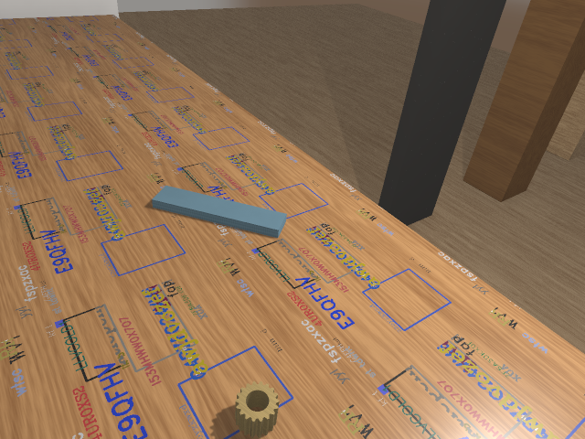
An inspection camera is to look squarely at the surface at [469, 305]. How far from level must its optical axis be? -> Approx. 90 degrees.
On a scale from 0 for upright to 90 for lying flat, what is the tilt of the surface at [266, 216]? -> Approx. 90 degrees.
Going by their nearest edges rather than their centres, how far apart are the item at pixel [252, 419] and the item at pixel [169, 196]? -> Approx. 6.5 in.
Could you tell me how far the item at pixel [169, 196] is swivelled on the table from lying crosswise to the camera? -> Approx. 15 degrees.
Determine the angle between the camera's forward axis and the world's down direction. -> Approx. 54 degrees.
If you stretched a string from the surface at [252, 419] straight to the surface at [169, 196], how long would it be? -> Approx. 9.9 in.
